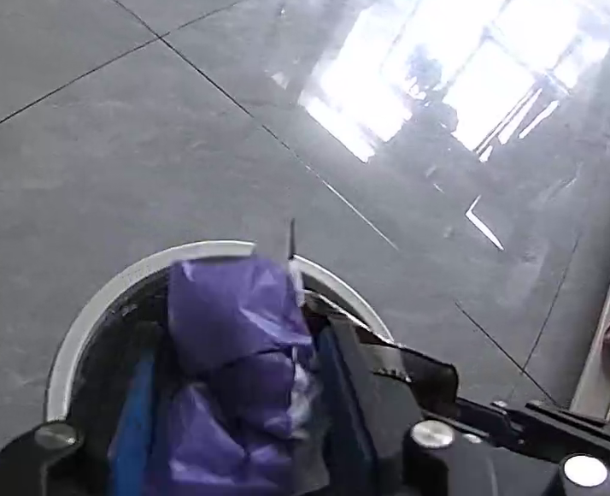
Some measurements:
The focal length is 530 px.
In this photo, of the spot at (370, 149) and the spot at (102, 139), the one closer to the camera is the spot at (102, 139).
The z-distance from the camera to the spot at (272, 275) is 11cm.
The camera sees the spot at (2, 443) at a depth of 47cm.
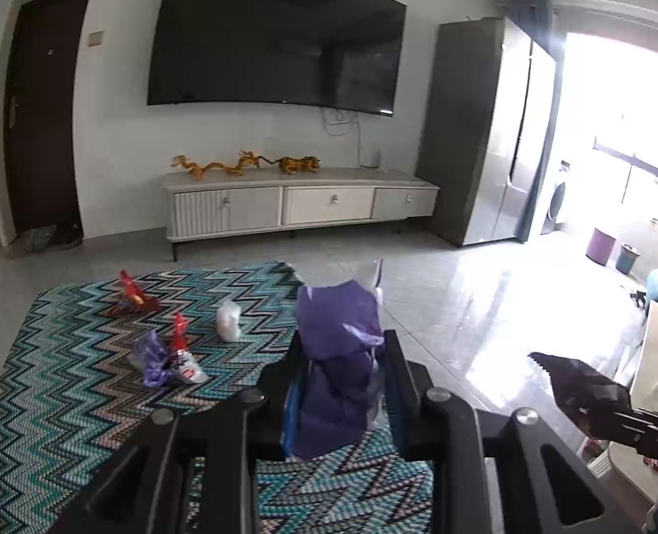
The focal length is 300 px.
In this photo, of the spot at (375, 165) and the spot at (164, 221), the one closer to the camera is the spot at (164, 221).
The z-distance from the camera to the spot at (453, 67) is 173cm.
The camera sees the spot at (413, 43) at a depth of 171cm.
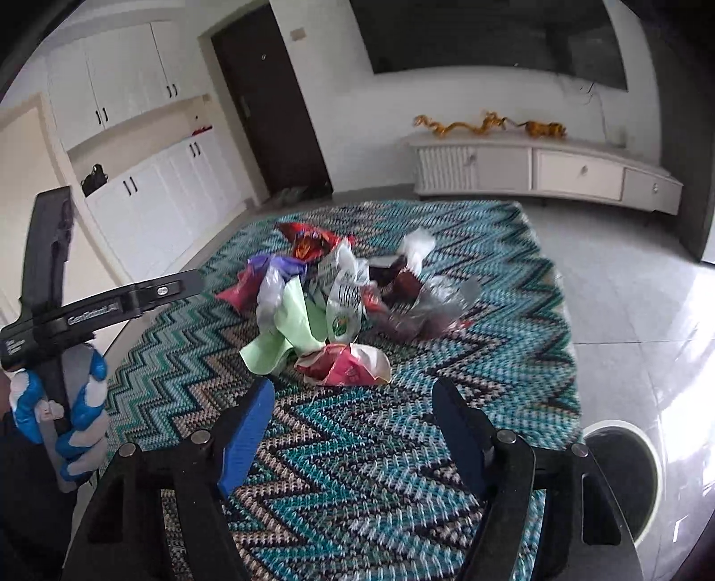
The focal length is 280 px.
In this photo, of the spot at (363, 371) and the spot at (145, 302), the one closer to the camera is the spot at (145, 302).
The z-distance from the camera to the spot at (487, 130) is 110cm.
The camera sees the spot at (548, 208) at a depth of 118cm.
